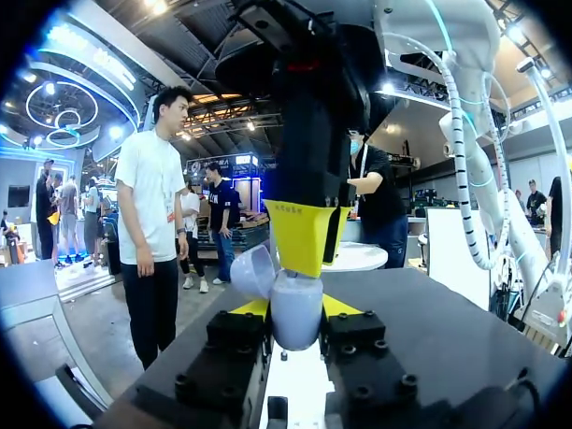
> What distance is the earbud case at (294, 315) from the camera at?
Maybe 8.5 cm.
> What distance is point (395, 85) from the camera at?
Close to 268.5 cm.
> Hey, which is nearer the camera, point (434, 339) or point (395, 78)?
That's point (434, 339).
> Verify: point (224, 325) has smaller depth from the camera than point (151, 353). Answer yes or no.
yes
> Give me the direct distance from the earbud case at (294, 315) to point (395, 85).
Somewhere around 413.8 cm.
> depth from camera for point (144, 153)
About 61.0 cm from the camera.
> Has point (135, 252) got more than 100 cm of space between it and the camera? Answer yes or no.
no
